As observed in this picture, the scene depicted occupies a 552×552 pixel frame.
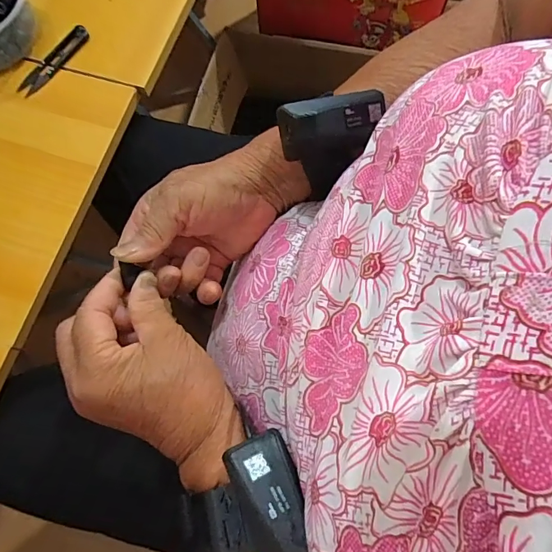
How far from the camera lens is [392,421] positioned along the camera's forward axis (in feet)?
0.505

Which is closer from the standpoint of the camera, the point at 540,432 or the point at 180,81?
the point at 540,432

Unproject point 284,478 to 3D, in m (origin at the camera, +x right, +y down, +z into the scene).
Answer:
(0.004, 0.102, 0.207)

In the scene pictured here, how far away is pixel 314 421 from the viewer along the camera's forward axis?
0.198 meters

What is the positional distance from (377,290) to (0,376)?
36.6cm

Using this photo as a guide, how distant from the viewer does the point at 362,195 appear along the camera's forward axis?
213 millimetres

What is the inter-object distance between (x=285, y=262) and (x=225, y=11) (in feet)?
3.743

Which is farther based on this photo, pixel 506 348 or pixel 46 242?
pixel 46 242

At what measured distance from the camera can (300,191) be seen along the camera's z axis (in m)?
0.299

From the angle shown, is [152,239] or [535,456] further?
[152,239]

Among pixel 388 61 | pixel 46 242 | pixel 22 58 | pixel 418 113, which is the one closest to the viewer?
pixel 418 113

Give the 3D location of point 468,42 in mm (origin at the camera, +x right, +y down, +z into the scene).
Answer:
(123, -150, 262)

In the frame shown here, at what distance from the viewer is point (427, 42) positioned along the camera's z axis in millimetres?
273

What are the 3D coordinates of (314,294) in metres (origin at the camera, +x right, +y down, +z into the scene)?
(0.020, 0.010, 0.212)

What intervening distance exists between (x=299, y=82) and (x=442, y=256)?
0.812 metres

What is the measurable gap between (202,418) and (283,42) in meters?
0.786

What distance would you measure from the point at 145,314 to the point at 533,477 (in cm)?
21.8

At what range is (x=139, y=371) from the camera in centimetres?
23.6

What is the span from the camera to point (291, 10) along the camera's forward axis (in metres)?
0.804

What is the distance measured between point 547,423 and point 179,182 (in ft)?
0.758

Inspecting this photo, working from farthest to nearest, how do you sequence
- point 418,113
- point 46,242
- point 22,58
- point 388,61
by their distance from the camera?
point 22,58 → point 46,242 → point 388,61 → point 418,113

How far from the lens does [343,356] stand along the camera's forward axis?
17.8 centimetres

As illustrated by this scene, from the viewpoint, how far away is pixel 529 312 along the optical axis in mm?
128
